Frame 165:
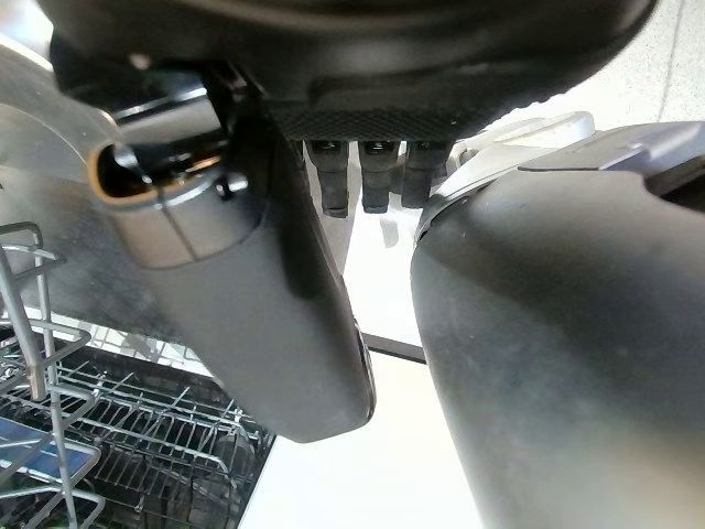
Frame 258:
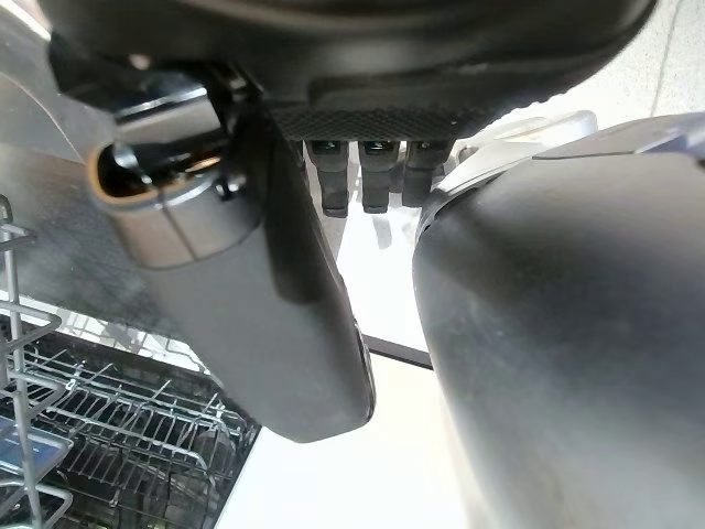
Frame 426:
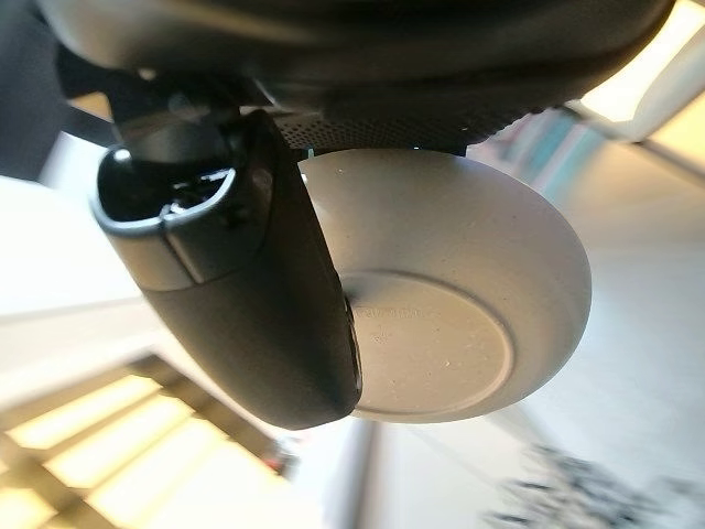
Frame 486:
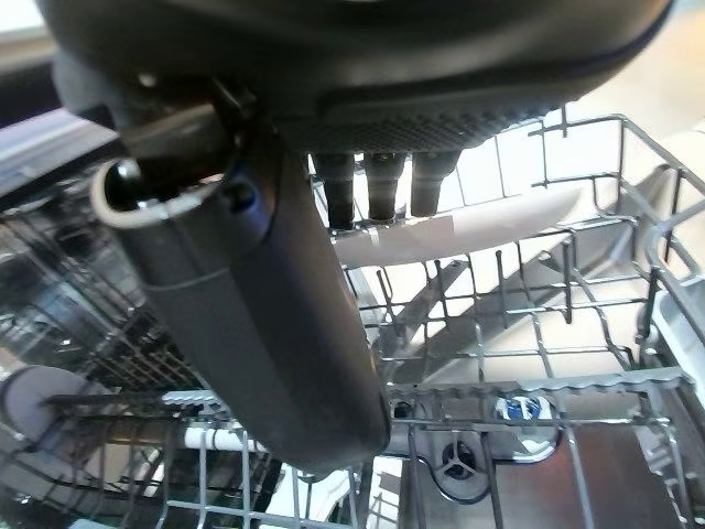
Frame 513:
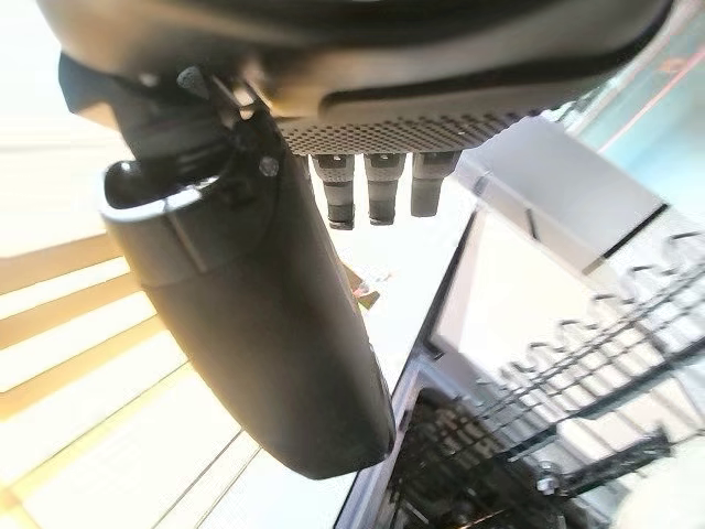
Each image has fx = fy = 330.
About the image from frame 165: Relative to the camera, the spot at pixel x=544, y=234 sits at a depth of 67 millimetres.
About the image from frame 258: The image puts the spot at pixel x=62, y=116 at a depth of 122 millimetres.
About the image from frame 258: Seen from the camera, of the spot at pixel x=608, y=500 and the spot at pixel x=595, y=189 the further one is the spot at pixel x=595, y=189.
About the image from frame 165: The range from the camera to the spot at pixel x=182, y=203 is 46 millimetres.
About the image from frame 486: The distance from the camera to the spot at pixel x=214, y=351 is 64 millimetres.
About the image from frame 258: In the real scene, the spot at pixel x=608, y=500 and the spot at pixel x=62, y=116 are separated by 184 millimetres, point to point.
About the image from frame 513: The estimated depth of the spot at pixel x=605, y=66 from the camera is 49 millimetres.
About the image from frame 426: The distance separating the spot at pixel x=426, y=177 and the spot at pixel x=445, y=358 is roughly 69 millimetres.
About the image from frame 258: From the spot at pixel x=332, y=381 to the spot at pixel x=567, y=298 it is 51 millimetres.
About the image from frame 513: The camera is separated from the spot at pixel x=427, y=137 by 75 millimetres.
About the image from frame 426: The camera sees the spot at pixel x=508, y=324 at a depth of 114 millimetres.
